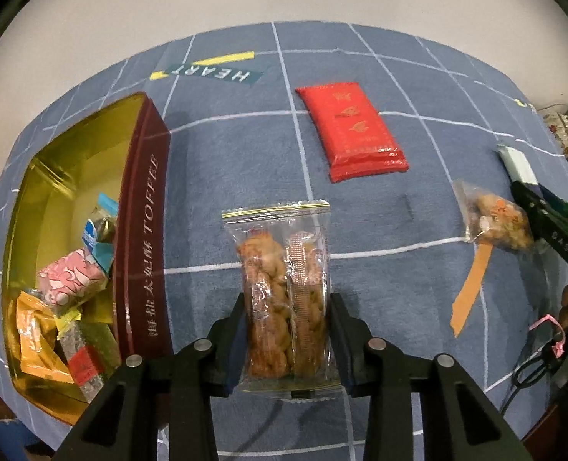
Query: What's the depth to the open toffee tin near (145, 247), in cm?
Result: ~12.2 centimetres.
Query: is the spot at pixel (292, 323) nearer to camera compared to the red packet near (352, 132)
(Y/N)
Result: Y.
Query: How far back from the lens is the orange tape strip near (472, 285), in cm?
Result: ~12.8 centimetres.
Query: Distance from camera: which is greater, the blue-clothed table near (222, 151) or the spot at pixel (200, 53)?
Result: The spot at pixel (200, 53).
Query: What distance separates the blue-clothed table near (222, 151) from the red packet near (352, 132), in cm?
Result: ~9.9 centimetres.
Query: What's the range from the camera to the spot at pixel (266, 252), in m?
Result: ~0.107 metres.
